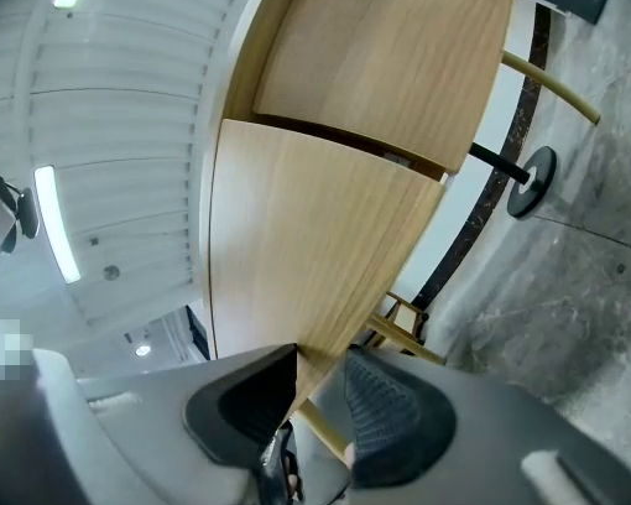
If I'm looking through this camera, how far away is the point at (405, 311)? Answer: Estimated at 41.7 inches.
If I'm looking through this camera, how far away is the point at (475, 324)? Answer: Estimated at 17.1 inches.
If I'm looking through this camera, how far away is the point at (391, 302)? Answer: Estimated at 46.4 inches.
